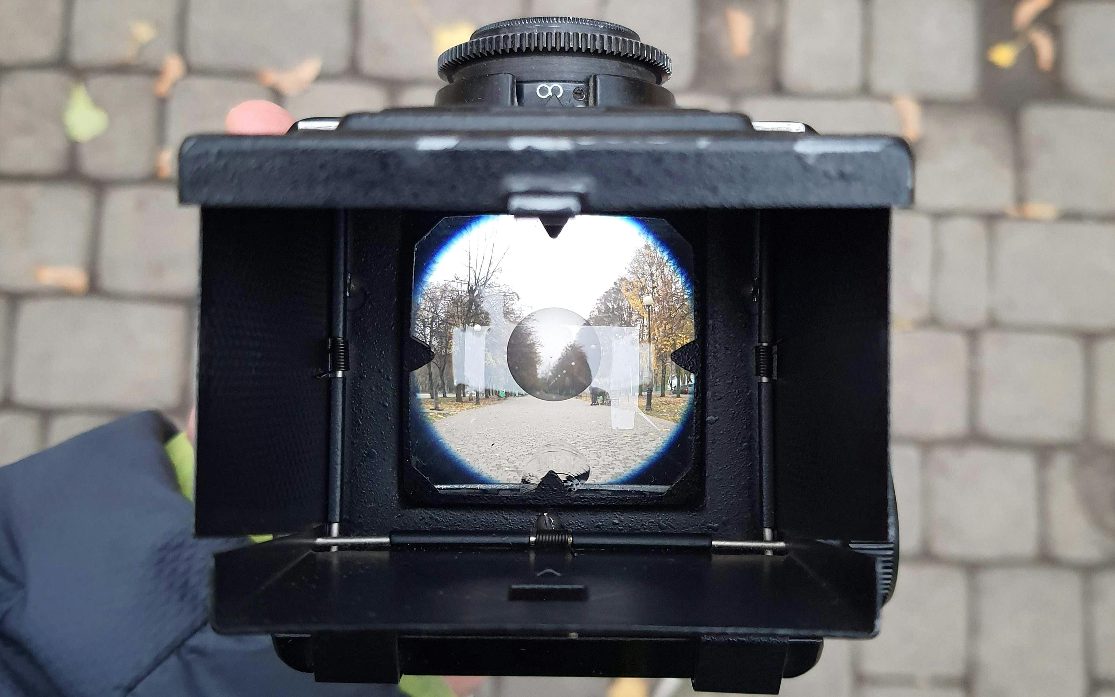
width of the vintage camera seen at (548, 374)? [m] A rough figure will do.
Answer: 0.09 m
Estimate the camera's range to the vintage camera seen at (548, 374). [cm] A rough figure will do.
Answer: 15 cm
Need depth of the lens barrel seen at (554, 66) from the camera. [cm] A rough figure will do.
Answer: 15 cm
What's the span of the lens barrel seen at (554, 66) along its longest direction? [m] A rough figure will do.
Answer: 0.03 m
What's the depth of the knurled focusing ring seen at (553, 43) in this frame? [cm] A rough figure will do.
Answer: 15 cm
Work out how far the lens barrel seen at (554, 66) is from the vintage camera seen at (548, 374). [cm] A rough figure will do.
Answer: 5 cm
